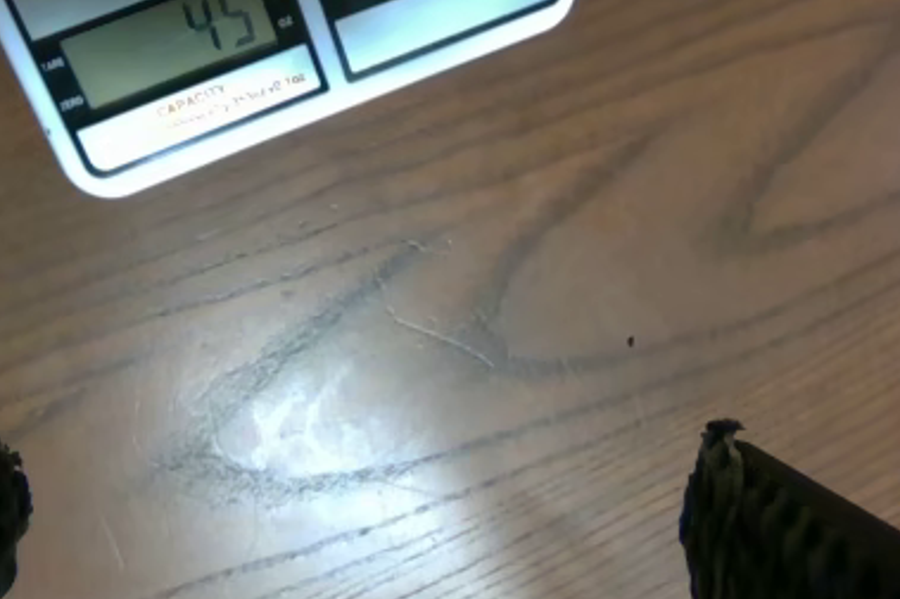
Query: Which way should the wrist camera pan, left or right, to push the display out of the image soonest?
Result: Right.
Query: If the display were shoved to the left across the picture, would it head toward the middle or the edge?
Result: The edge.
